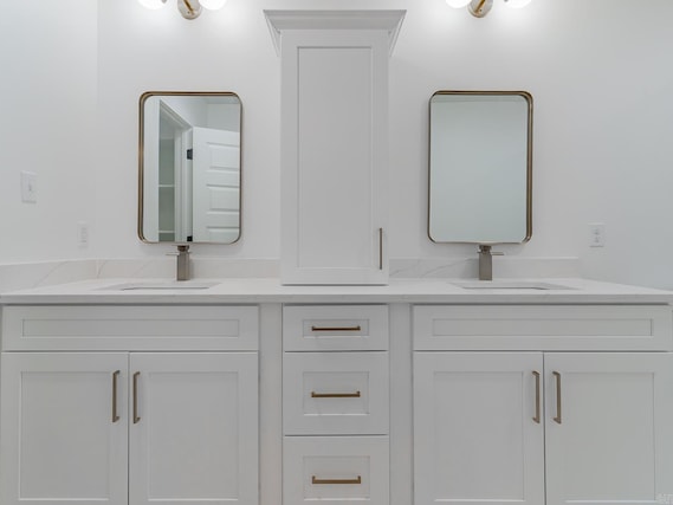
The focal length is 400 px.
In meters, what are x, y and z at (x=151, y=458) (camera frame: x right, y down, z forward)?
(-0.62, 0.69, 1.34)

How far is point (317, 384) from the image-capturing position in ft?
4.49

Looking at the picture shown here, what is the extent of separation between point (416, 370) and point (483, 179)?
3.38ft

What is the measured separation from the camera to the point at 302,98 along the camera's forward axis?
5.19 feet

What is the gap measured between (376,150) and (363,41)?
0.43m

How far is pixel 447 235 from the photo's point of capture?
1.93 m

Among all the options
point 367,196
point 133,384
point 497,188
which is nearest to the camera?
point 133,384

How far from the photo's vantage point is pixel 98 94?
1.93 meters

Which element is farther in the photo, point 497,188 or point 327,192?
point 497,188

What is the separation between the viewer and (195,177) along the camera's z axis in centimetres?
191

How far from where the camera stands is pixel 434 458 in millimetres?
1366

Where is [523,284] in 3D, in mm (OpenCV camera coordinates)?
(842, 144, 1808)

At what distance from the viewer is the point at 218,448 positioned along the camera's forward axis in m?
1.35

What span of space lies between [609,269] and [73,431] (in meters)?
2.34

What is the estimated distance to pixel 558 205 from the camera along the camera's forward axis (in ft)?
6.38

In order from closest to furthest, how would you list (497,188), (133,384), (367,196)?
(133,384) < (367,196) < (497,188)

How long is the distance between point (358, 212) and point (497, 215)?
0.75 m

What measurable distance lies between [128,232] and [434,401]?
5.22 ft

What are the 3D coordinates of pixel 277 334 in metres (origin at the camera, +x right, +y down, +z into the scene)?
(-0.20, 0.28, 1.37)

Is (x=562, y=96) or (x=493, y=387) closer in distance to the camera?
(x=493, y=387)

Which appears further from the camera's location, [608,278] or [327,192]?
[608,278]

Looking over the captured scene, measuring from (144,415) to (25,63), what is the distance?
1.38 metres

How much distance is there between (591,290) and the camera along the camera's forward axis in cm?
147
